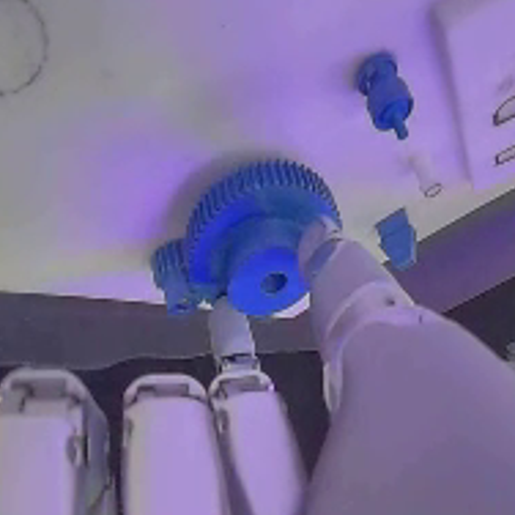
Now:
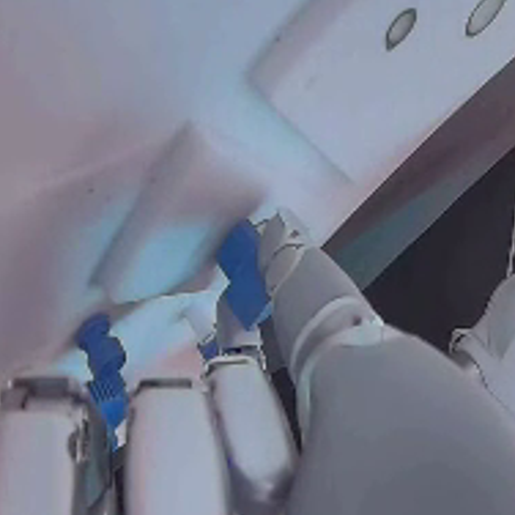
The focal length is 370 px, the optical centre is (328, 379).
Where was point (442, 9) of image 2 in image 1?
out of view
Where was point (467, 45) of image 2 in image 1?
out of view
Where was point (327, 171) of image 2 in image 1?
out of view
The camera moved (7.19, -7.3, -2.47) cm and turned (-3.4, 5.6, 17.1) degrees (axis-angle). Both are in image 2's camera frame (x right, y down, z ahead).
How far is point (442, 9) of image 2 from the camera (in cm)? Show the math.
In image 1: out of view, so can't triangulate
Depth ≈ 10.3 cm
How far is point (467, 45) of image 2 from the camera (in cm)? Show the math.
In image 1: out of view, so can't triangulate
Depth ≈ 13.5 cm
